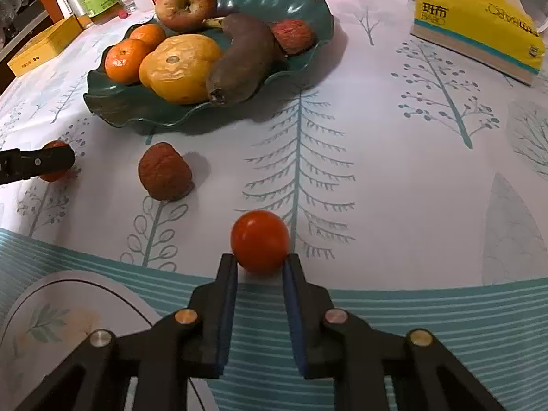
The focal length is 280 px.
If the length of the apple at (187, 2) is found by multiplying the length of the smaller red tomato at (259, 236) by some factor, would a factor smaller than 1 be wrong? yes
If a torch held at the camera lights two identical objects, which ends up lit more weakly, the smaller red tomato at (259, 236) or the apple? the apple
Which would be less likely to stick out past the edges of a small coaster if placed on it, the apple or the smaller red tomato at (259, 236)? the smaller red tomato
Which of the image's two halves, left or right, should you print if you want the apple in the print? left
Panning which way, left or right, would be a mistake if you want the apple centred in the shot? right
